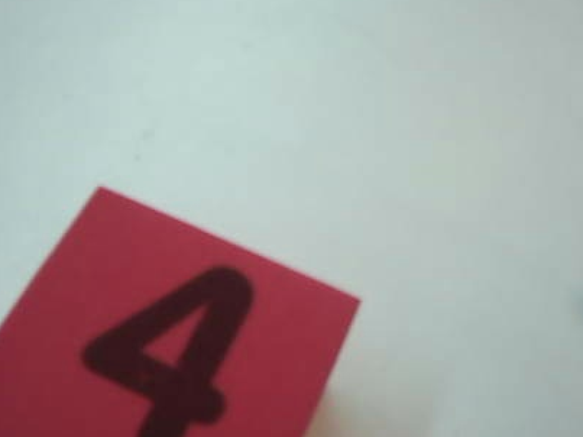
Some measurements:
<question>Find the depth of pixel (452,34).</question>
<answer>0.207 m</answer>
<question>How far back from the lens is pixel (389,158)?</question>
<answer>0.183 m</answer>
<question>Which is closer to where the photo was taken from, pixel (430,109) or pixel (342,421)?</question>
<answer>pixel (342,421)</answer>
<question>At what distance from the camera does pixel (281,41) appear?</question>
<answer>0.199 m</answer>
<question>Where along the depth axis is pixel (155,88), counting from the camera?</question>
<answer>0.186 m</answer>
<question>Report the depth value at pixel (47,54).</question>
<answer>0.188 m</answer>
